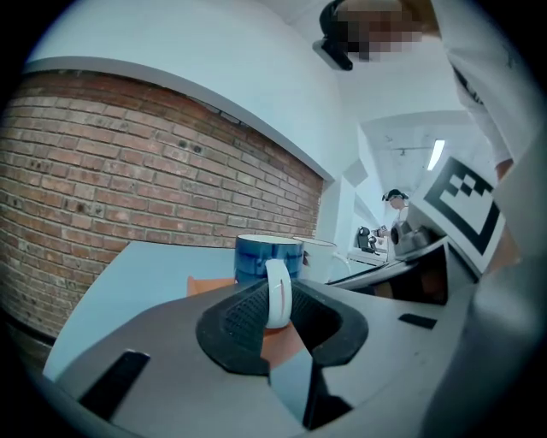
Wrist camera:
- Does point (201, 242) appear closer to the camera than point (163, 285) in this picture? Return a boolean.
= false
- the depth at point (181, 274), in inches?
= 11.3
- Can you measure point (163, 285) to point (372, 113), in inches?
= 74.9
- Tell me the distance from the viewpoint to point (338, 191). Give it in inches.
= 41.6
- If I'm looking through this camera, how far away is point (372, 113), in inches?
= 36.6
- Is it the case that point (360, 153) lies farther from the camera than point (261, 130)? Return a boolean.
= true
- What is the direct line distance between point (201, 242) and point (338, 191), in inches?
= 43.0
